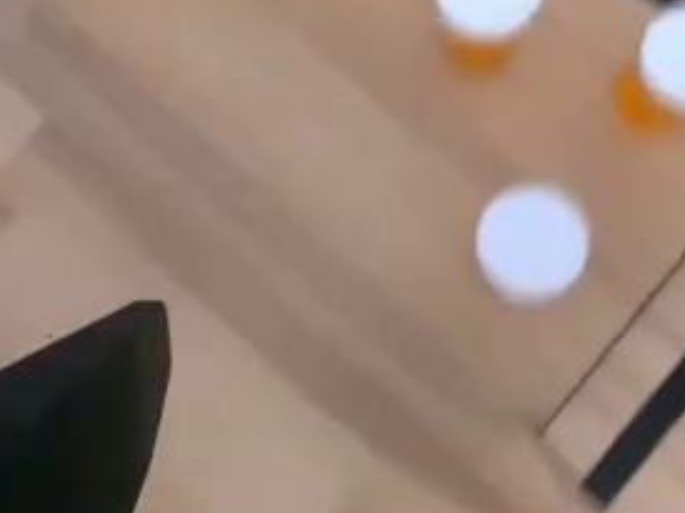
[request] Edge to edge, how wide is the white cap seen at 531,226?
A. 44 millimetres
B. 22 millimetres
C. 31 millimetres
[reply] A. 44 millimetres
